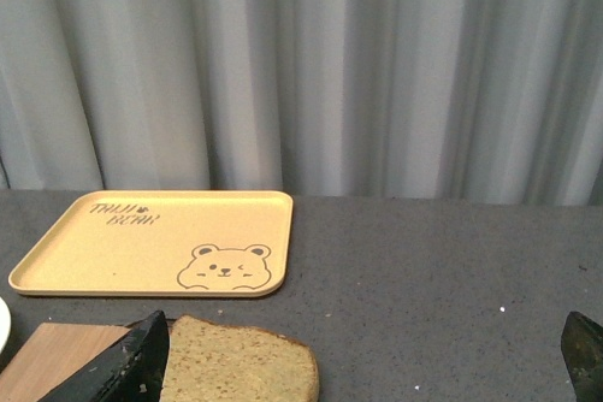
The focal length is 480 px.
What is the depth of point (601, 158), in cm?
67.5
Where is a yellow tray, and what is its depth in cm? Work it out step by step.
Location: (169, 243)
Edges: (37, 243), (288, 243)
Span in pixels = 288 - 37 = 251 px
True span ~ 31.6 cm
Depth = focal length * true span / span in pixels = 480 * 31.6 / 251 = 60.4 cm
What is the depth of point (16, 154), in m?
0.72
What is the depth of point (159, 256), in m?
0.59
